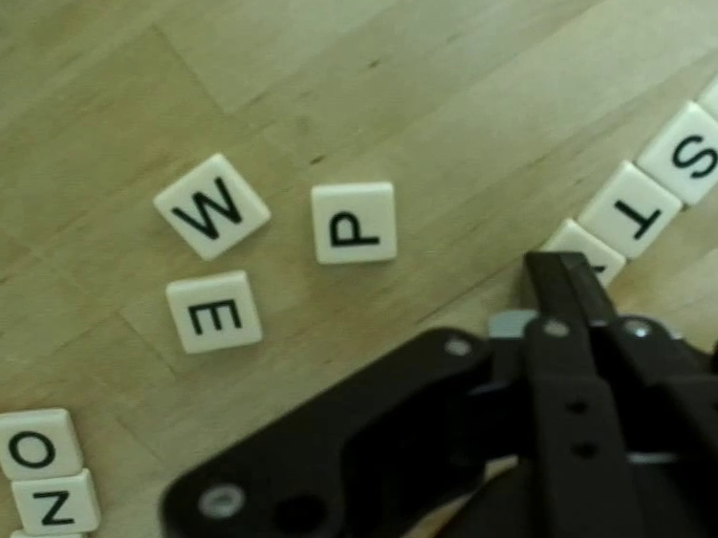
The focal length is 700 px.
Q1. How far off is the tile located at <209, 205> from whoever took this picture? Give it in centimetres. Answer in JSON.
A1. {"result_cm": 15}

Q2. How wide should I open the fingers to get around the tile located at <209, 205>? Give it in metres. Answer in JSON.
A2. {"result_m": 0.02}

